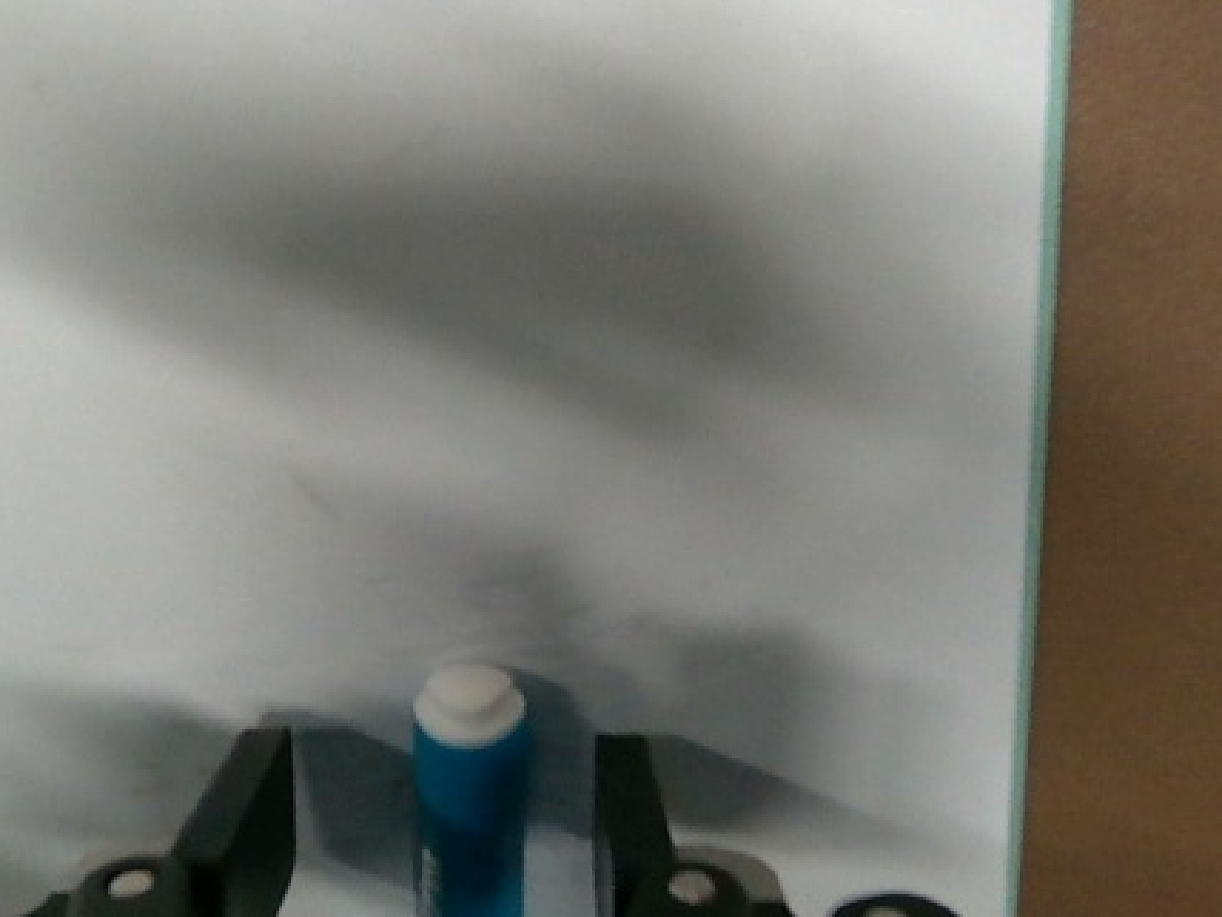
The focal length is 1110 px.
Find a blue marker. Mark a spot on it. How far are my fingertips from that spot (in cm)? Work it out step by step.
Where the fingertips would meet: pixel (449, 799), depth: about 16.4 cm
Blue marker: pixel (474, 741), depth: about 14.8 cm
Forward = object depth - fingertip depth = 14.8 - 16.4 = -1.6 cm
Right of the fingertips: about 0.4 cm
Down from the fingertips: about -1.4 cm
Total distance = sqrt(forward^2 + right^2 + down^2) = sqrt((-1.6)^2 + 0.4^2 + (-1.4)^2) = 2.2 cm
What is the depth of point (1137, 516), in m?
0.150
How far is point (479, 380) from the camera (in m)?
0.146
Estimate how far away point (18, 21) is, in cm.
13.6
